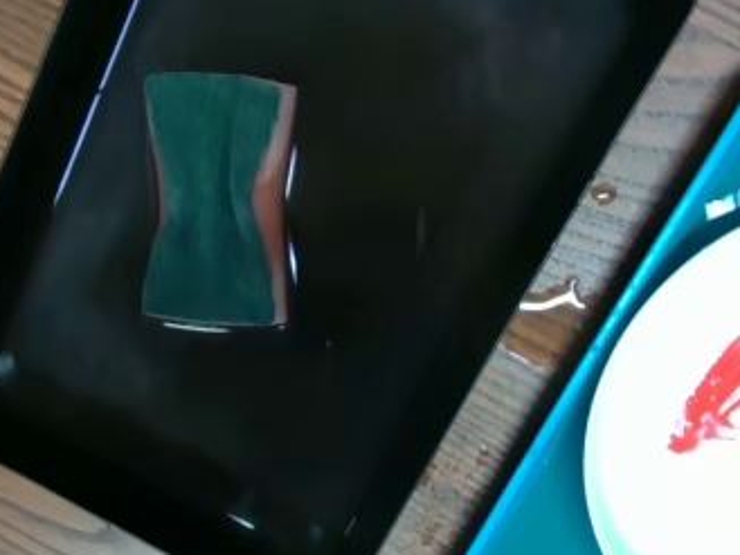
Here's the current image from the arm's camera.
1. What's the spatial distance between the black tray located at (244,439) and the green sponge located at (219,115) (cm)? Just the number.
12.9
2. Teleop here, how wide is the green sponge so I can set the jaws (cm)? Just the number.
4.5
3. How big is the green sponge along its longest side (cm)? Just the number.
8.9
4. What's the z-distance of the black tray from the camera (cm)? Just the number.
30.6
